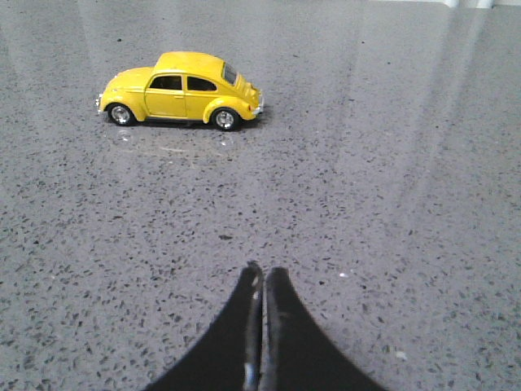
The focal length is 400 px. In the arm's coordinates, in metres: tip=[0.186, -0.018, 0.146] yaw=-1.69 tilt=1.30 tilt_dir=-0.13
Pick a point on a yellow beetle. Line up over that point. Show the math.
Yellow beetle: at (190, 85)
Spot straight below the gripper: (265, 369)
Offset right in the picture ≈ -0.044 m
Offset up in the picture ≈ 0.170 m
Picture right, in the arm's axes = (cos(yaw), sin(yaw)) = (cos(-1.69), sin(-1.69)) = (-0.119, -0.993)
Picture up, in the arm's axes = (-sin(yaw), cos(yaw)) = (0.993, -0.119)
Move = offset right × picture right + offset up × picture up = -0.044 × (-0.119, -0.993) + 0.170 × (0.993, -0.119) = (0.174, 0.023) m
Target = tip + move = (0.186, -0.018) + (0.174, 0.023) = (0.360, 0.005) m
Length of the move = √(0.174² + 0.023²) = 0.176 m
Lined up before moving (within 0.02 m)? 0.176 ≥ 0.02, so no
